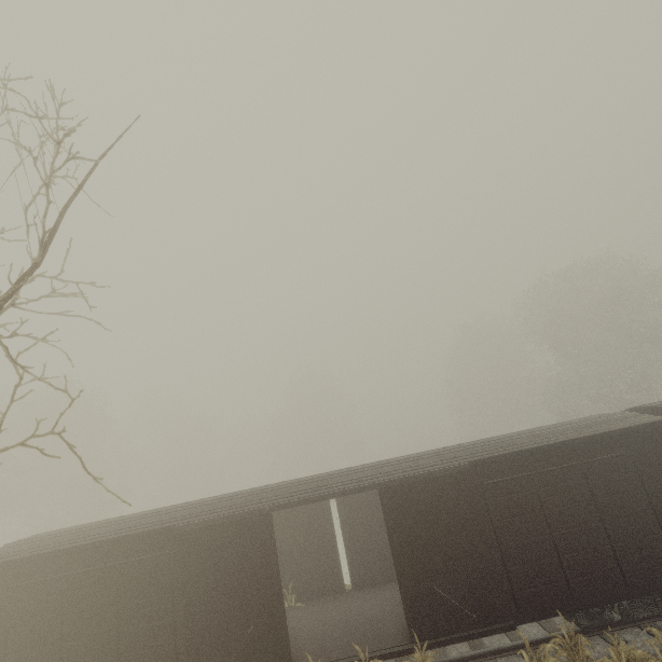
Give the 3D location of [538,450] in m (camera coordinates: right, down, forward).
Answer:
(5.39, 3.13, 8.84)

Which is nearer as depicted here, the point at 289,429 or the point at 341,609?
the point at 341,609

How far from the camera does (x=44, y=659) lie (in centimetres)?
802

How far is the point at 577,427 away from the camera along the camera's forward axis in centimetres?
973

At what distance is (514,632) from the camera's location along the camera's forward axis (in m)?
9.26

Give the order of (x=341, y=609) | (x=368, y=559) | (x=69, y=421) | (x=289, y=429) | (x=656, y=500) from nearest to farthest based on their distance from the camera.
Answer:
(x=656, y=500)
(x=341, y=609)
(x=368, y=559)
(x=69, y=421)
(x=289, y=429)

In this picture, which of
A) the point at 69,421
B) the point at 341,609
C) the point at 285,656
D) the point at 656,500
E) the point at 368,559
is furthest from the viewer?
the point at 69,421

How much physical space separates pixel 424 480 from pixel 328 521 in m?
4.61

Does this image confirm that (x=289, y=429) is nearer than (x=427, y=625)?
No

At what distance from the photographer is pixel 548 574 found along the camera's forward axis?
26.6 feet

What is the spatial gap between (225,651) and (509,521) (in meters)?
7.39

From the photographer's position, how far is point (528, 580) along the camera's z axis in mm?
8083

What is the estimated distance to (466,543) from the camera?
27.3 feet

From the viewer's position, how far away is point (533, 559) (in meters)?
8.20

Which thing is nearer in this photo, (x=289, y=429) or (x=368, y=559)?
(x=368, y=559)

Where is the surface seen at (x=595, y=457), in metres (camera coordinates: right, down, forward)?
(6.85, 3.31, 8.79)

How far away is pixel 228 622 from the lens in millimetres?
8057

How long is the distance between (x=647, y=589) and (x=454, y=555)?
4.50 m

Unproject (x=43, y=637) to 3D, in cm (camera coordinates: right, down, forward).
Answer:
(-678, 728, 814)

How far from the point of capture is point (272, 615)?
8069 millimetres
